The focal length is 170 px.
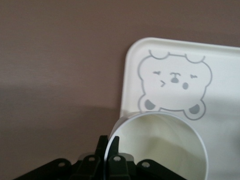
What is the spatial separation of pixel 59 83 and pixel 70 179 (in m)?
0.165

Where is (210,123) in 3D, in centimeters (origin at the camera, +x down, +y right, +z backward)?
(4.6, 12.5, -23.8)

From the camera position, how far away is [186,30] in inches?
9.47

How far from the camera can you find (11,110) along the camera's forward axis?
9.19 inches

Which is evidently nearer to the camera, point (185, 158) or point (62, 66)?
point (185, 158)

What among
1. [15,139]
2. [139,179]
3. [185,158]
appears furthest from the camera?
[15,139]

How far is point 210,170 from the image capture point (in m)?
0.238

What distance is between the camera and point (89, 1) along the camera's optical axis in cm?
23.7

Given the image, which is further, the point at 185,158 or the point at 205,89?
the point at 205,89

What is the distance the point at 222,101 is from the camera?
0.239m

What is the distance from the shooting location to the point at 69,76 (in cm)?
23.6

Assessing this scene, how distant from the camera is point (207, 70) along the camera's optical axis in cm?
23.8

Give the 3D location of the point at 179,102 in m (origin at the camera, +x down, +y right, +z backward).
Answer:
(0.017, 0.082, -0.237)

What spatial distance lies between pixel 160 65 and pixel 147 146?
109mm

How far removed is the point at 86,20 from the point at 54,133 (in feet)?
0.525

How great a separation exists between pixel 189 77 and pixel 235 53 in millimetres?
73

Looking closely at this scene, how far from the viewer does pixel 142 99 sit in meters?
0.235

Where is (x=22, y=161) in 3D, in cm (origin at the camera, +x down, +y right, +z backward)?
(9.7, -13.2, -23.3)

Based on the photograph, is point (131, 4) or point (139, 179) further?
point (131, 4)

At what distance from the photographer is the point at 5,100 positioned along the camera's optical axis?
23.3cm

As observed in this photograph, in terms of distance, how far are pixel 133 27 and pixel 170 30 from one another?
0.167 feet

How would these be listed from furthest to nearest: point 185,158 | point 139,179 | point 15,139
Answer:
point 15,139 > point 185,158 > point 139,179

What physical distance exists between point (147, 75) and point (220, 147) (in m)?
0.141
